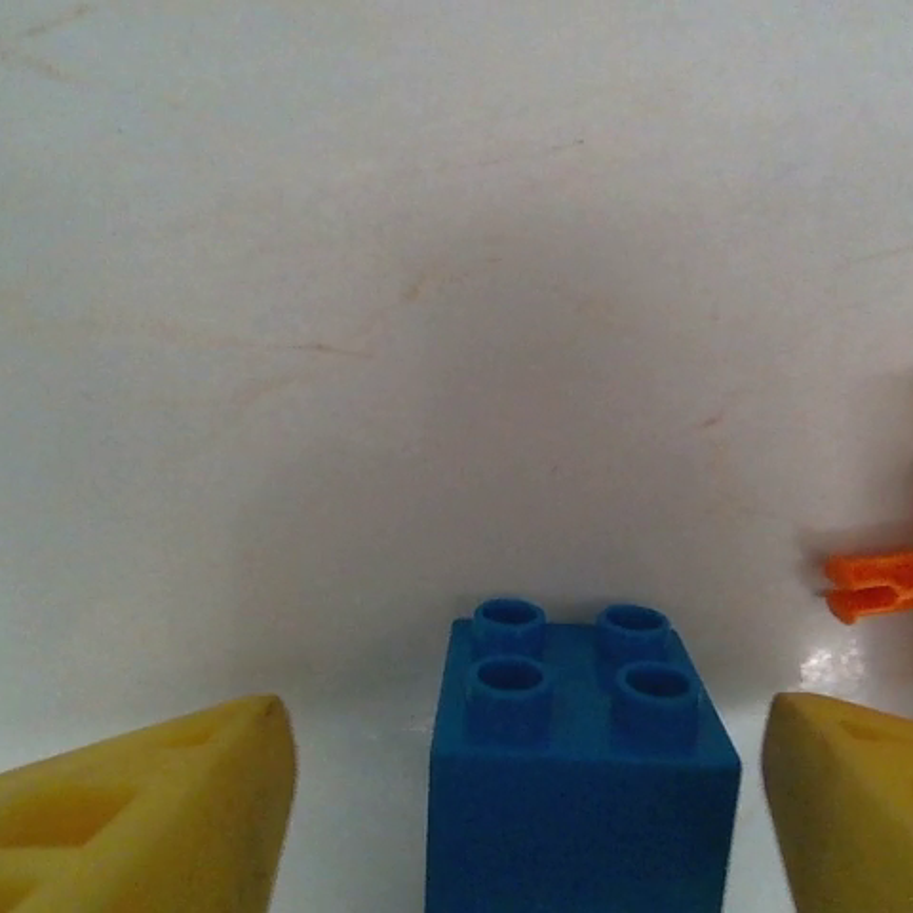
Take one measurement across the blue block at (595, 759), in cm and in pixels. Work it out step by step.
Real size ≈ 3.1 cm
Endpoints: (429, 754), (739, 765)
Size in pixels = √((739 − 429)² + (765 − 754)²) = 310 px
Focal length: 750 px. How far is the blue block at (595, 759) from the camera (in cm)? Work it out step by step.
Depth = focal length × real size ÷ size in pixels = 750 × 3.1 ÷ 310 = 7.5 cm
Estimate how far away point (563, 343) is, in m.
0.10
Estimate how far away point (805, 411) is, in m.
0.10
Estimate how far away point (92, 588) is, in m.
0.10
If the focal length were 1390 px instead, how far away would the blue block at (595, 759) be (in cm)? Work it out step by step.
Depth = focal length × real size ÷ size in pixels = 1390 × 3.1 ÷ 310 = 13.9 cm
